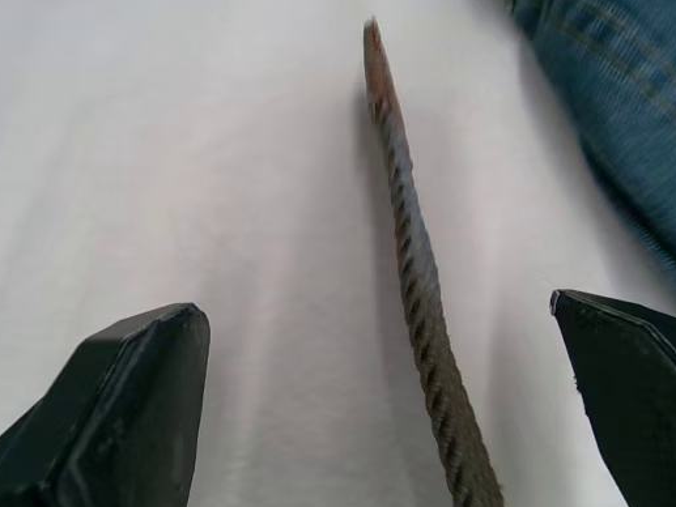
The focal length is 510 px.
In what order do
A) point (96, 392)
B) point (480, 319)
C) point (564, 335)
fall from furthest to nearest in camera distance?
point (480, 319) > point (564, 335) > point (96, 392)

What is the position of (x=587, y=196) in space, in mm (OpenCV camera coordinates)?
(79, -18, 161)

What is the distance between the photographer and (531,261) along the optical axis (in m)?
0.153

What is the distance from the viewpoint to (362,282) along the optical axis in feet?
0.479

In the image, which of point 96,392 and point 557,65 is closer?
point 96,392

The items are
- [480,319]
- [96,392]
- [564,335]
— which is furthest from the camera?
[480,319]

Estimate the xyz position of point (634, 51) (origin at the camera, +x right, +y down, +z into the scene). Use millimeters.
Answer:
(92, -62, 157)

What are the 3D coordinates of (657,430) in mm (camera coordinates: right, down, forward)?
(44, 25, 69)

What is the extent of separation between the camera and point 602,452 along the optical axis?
0.084m

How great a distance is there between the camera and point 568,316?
9.6 centimetres

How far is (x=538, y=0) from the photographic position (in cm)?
17.7

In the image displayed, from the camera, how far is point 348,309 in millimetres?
143

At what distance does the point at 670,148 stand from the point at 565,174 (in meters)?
0.030

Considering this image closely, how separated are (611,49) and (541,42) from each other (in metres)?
0.026

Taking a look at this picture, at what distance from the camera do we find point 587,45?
0.538ft

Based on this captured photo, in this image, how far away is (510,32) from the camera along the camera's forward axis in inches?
7.39

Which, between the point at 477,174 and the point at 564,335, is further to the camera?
the point at 477,174

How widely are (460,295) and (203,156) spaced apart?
3.70 inches

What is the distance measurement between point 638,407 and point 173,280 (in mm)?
122

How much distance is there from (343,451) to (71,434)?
80 millimetres

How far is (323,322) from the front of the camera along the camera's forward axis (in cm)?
14.1

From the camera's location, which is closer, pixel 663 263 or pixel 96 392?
pixel 96 392
